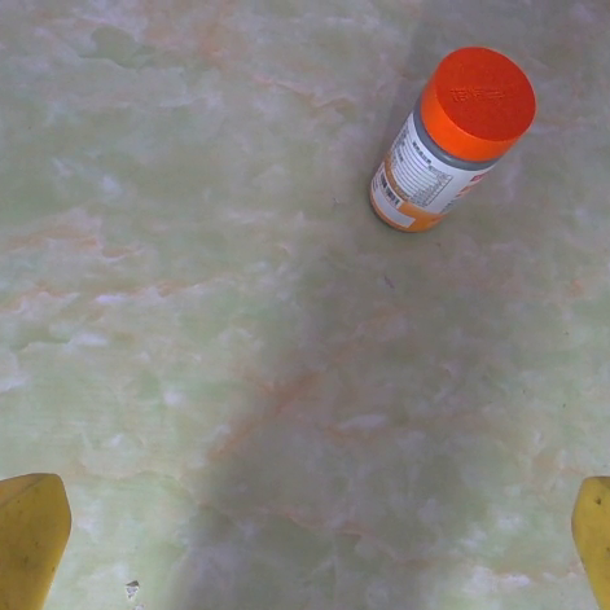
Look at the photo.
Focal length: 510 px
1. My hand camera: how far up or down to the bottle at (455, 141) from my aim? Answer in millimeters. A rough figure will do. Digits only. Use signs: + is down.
-26
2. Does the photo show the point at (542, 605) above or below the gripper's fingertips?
below
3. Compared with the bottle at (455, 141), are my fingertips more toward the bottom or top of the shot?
bottom
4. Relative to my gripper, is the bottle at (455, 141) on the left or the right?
right
